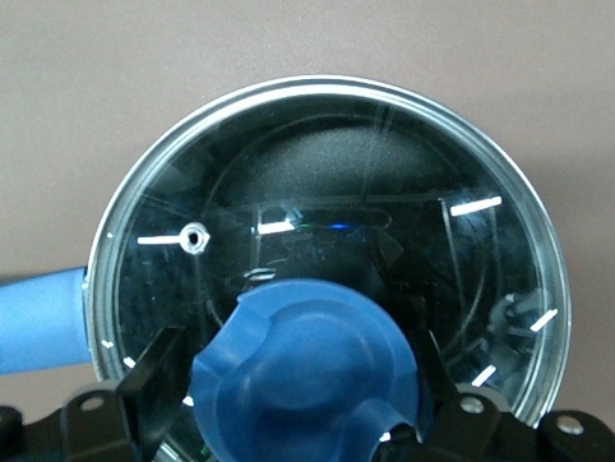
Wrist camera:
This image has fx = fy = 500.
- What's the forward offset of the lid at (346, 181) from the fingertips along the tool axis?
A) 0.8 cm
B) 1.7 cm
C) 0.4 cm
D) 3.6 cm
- D
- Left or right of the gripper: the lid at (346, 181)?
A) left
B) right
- B
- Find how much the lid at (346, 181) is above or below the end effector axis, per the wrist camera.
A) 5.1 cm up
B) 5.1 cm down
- A
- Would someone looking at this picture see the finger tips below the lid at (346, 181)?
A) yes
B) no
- A
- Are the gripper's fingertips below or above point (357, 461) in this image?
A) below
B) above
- B
